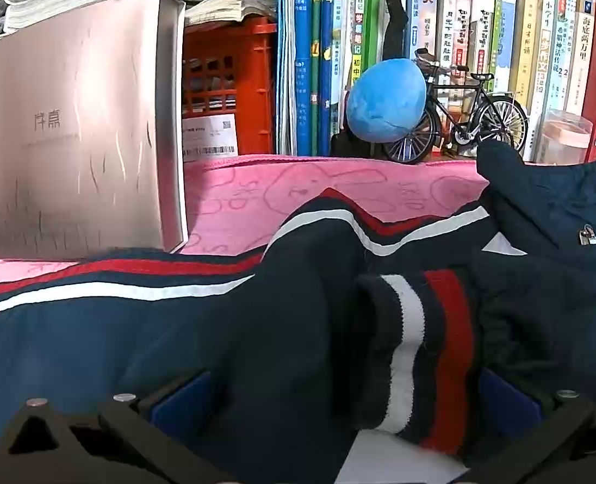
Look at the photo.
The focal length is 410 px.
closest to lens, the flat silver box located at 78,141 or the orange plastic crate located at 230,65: the flat silver box
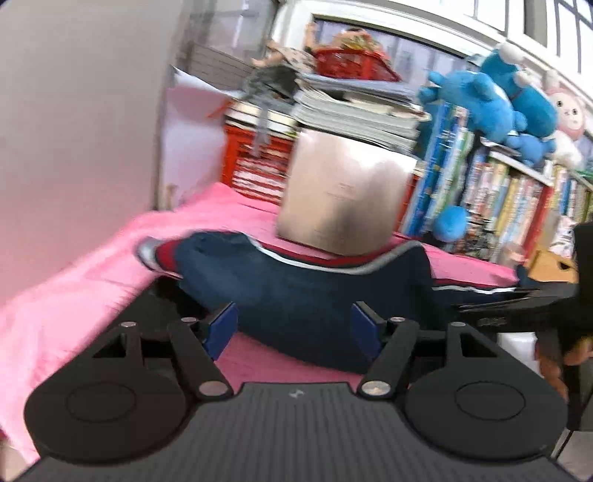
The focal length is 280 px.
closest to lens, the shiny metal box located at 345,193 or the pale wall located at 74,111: the pale wall
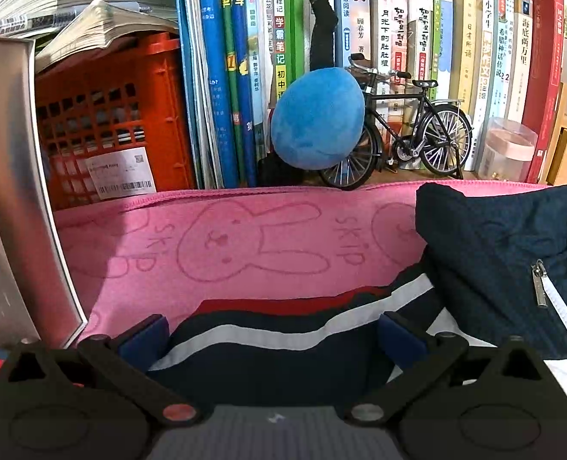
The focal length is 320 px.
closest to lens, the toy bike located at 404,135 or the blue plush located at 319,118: the blue plush
